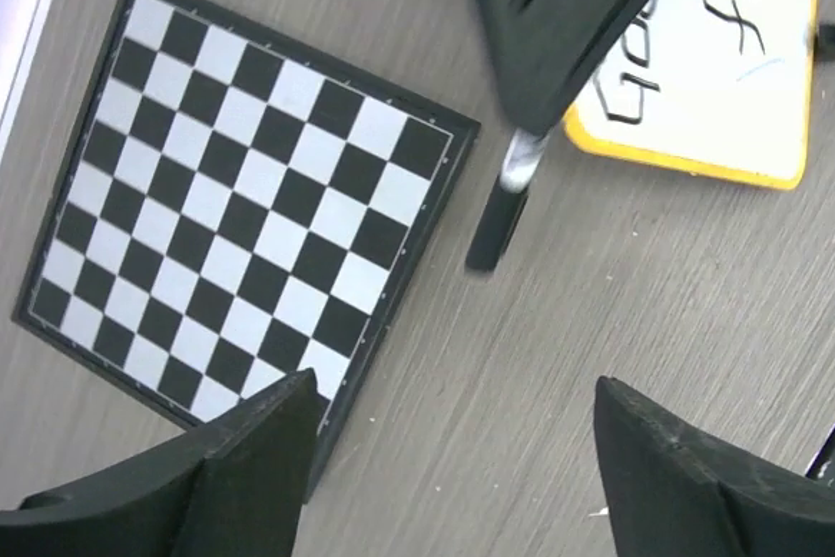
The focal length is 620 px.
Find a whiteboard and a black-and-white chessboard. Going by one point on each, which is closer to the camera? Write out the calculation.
Whiteboard: pixel (693, 100), depth ≈ 30.3 cm
Black-and-white chessboard: pixel (264, 168), depth ≈ 46.8 cm
Compare the depths: 30.3 < 46.8
Closer to the camera: whiteboard
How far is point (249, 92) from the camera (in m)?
0.466
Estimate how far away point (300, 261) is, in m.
0.466
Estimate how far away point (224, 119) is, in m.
0.473
